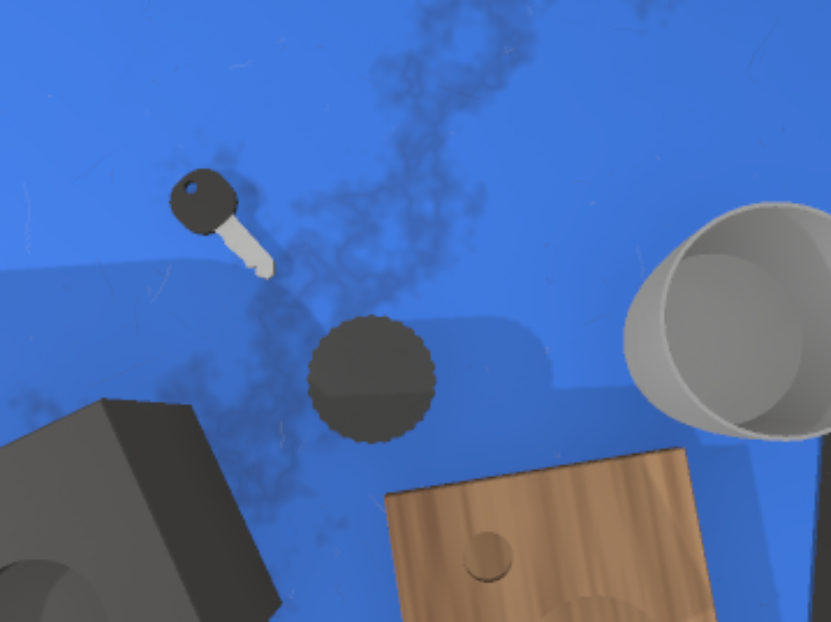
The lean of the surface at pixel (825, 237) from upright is 1°.
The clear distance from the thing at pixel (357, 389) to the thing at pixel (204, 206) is 2.6cm.
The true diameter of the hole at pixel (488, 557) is 1.4cm.
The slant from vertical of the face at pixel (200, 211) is 90°.
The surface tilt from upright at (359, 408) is 90°.
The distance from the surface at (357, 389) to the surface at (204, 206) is 7.3cm.
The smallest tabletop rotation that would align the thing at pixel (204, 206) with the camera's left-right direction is 48°.
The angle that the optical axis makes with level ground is 83°.
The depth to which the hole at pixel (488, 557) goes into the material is 0.6cm.
